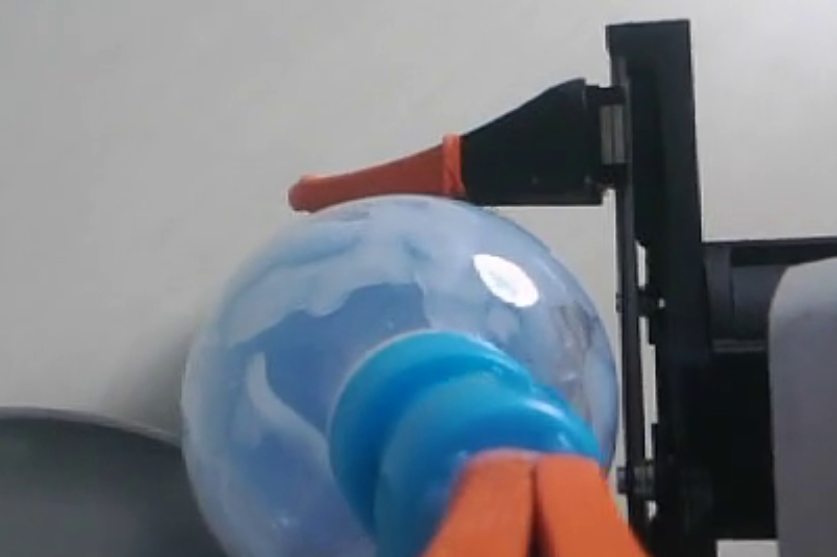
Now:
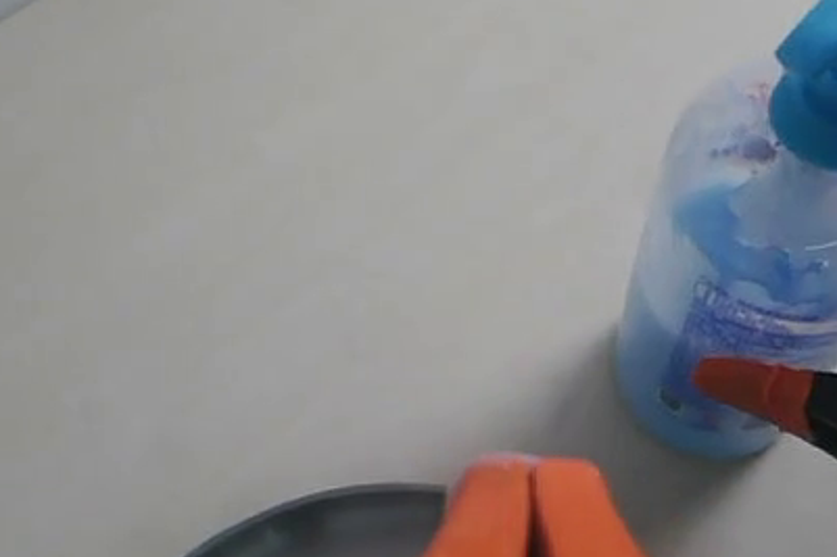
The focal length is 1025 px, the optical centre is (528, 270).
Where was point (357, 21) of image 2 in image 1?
out of view
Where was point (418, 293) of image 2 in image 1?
[25, 114]
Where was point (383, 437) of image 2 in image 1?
out of view
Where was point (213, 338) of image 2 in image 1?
out of view
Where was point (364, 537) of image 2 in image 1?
out of view
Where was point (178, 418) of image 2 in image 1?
out of view
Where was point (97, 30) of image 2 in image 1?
out of view
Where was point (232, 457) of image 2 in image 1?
out of view
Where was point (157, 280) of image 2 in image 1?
out of view
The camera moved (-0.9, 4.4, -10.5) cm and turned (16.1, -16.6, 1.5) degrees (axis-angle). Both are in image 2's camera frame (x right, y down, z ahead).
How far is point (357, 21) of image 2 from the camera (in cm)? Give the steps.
Match in image 1: out of view, so can't triangulate
Estimated depth ≈ 56.1 cm
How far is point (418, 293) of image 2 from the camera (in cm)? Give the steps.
Match in image 1: (25, 114)
Lens distortion: small
With the camera's turn undone = (25, 114) rotated by (-16.1, 16.6, -1.5) degrees = (358, 415)
Disparity in y = 415 − 293 = 122 px
Pixels from centre = 415 − 270 = 145 px
Depth = (focal length × move down − pixels from centre × move ahead) ÷ disparity = (1025 × 4.4 − 145 × (-10.5)) ÷ 122 = (4510 − (-1522.5)) ÷ 122 = 6032.5 ÷ 122 = 49.4 cm
